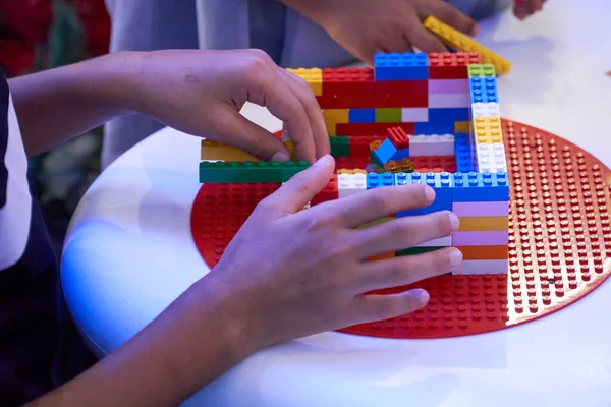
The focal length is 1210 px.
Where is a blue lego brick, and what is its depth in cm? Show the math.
Location: (480, 187)
Opposite edges: (452, 188), (508, 186)
Apparent span = √((508 − 452)² + (188 − 186)²) = 56 px
Physical span ≈ 3.0 cm
Distance from the camera = focal length × physical span / apparent span = 1210 × 3.0 / 56 = 64.8 cm
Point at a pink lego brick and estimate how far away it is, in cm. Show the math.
Location: (480, 209)
Opposite edges: (452, 210), (508, 209)
Apparent span = √((508 − 452)² + (210 − 209)²) = 56 px
Physical span ≈ 3.1 cm
Distance from the camera = focal length × physical span / apparent span = 1210 × 3.1 / 56 = 67.0 cm
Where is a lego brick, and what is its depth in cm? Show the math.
Location: (250, 171)
Opposite edges: (200, 173), (308, 166)
Apparent span = √((308 − 200)² + (173 − 166)²) = 108 px
Physical span ≈ 6.3 cm
Distance from the camera = focal length × physical span / apparent span = 1210 × 6.3 / 108 = 70.6 cm
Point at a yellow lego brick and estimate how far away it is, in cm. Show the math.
Location: (466, 45)
Opposite edges: (425, 20), (510, 69)
Apparent span = √((510 − 425)² + (69 − 20)²) = 98 px
Physical span ≈ 6.8 cm
Distance from the camera = focal length × physical span / apparent span = 1210 × 6.8 / 98 = 84.0 cm
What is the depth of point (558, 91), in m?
0.824
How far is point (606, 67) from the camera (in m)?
0.846
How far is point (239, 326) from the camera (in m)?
0.623
